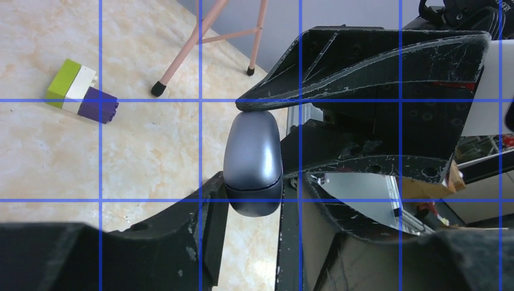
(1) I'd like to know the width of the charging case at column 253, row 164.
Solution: 0.027 m
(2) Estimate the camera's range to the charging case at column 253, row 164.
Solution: 0.114 m
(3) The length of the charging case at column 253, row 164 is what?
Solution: 0.052 m
